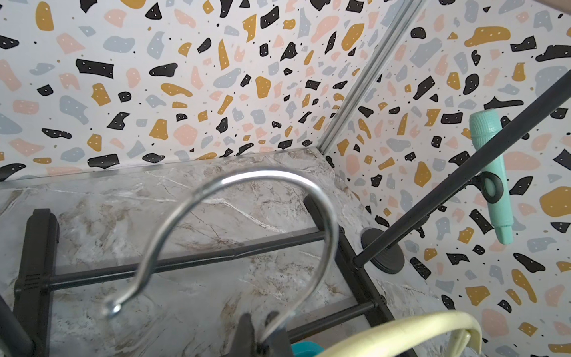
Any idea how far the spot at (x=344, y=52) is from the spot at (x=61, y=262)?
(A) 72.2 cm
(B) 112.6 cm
A
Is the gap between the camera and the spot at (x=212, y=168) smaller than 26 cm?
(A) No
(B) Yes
A
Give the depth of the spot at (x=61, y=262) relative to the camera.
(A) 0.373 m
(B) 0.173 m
A
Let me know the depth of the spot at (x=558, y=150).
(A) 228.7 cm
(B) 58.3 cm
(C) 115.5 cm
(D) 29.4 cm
B
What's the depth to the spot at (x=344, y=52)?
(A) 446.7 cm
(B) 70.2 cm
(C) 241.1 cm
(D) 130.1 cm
B
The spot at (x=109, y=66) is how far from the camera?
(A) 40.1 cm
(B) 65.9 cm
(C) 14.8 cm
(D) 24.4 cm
A
